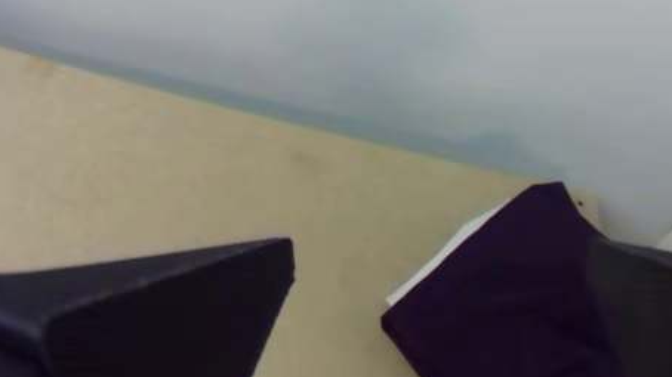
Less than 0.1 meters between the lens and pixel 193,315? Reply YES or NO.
YES.
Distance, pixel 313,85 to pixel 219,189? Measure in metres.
0.170 meters.
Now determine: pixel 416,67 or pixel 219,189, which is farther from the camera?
Pixel 416,67.
